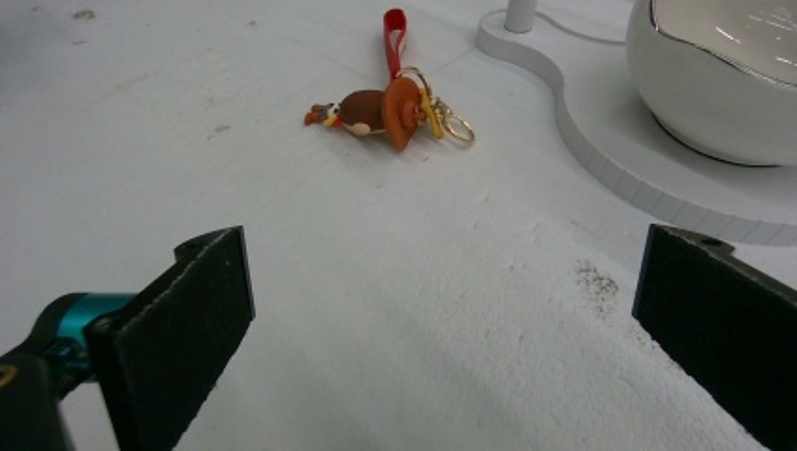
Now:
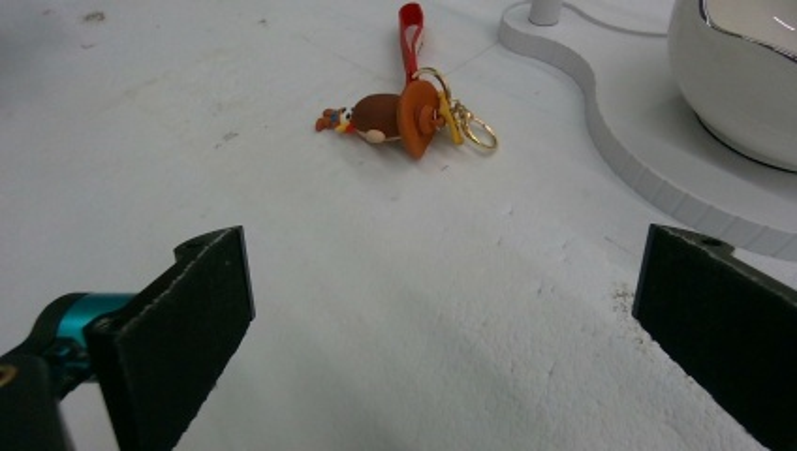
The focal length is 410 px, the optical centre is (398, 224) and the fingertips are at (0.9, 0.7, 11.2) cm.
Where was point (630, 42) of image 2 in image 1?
[594, 48]
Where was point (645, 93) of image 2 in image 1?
[608, 94]
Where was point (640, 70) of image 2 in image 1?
[603, 74]
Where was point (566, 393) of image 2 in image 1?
[534, 355]
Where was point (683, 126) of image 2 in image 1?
[640, 123]
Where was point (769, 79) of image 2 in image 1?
[710, 80]
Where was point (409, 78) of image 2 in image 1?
[393, 77]
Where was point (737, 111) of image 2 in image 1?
[685, 109]
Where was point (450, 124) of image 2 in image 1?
[431, 119]
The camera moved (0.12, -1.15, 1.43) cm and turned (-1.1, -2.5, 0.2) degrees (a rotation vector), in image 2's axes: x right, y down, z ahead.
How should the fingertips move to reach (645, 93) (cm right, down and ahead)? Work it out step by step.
Same point in image 1: (608, 94)
Lens distortion: small
Without the rotation = (608, 94) rotated by (1.1, 2.5, -0.2) degrees = (632, 81)
Parallax in x = 632 - 645 = -13 px
Pixels from centre = 632 - 398 = 234 px
Depth = (focal length * move right - pixels from centre * move ahead) / parallax = (410 * 0.12 - 234 * 1.43) / (-13) = (49.2 - 334.62) / (-13) = -285.42 / (-13) = 22.0 cm
Right of the camera ~ 13.4 cm
Down from the camera ~ -7.2 cm
Offset = (right, down, depth) - fingertips = (13.4, -7.2, 22.0) - (0.9, 0.7, 11.2) = (12.5, -7.9, 10.8) cm
Between the fingers? no
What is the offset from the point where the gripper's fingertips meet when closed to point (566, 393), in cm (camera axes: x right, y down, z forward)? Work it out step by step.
Same point in image 1: (534, 355)
Lens distortion: small
Without the rotation = (534, 355) rotated by (1.1, 2.5, -0.2) degrees = (554, 348)
Parallax in y = 348 - 393 = -45 px
Pixels from centre = 348 - 224 = 124 px
Depth = (focal length * move down - pixels from centre * move ahead) / parallax = (410 * (-1.15) - 124 * 1.43) / (-45) = (-471.5 - 177.32) / (-45) = -648.82 / (-45) = 14.4 cm
Right of the camera = (x - centre x) * depth / focal length = (566 - 398) * 14.4 / 410 = 5.9 cm
Down from the camera = (y - centre y) * depth / focal length = (393 - 224) * 14.4 / 410 = 5.9 cm
Offset = (right, down, depth) - fingertips = (5.9, 5.9, 14.4) - (0.9, 0.7, 11.2) = (5.0, 5.2, 3.2) cm
Between the fingers? no
